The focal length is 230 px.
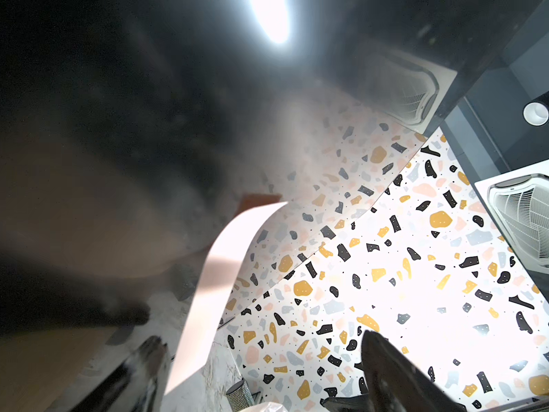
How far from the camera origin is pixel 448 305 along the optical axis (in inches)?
27.81

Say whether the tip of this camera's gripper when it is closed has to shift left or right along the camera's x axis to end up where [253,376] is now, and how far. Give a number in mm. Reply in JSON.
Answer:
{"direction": "left", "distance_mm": 70}

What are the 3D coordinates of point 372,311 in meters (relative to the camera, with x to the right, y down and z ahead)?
(0.312, 0.317, 0.739)

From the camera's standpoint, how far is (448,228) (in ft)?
2.38

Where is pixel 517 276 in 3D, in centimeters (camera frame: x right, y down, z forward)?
(70.2, 19.1, 68.6)

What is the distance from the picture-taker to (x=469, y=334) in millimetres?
690

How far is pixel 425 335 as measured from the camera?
709 millimetres

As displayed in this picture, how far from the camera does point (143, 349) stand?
79mm

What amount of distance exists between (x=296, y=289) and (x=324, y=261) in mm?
132

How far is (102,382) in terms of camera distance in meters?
0.07

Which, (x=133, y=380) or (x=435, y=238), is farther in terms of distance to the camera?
(x=435, y=238)

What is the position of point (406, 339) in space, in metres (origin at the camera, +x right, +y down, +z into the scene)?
(0.407, 0.389, 0.717)

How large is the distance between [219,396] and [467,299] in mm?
763

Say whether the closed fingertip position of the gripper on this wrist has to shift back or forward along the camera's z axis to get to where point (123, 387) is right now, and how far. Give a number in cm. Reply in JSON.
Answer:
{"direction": "back", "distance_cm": 2.9}

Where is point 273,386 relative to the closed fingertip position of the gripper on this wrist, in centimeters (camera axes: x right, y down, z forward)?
(0.1, 52.0, 67.1)

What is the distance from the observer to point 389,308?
73.2cm

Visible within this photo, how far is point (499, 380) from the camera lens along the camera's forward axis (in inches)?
26.20

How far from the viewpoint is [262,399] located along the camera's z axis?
76.6 centimetres

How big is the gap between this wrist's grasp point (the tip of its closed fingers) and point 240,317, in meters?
0.80

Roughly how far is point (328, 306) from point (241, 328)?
314 mm

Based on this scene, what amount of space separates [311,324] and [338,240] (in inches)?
10.99

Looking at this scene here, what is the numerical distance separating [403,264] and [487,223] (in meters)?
0.26

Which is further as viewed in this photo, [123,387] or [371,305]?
[371,305]

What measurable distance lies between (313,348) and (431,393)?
0.80 m
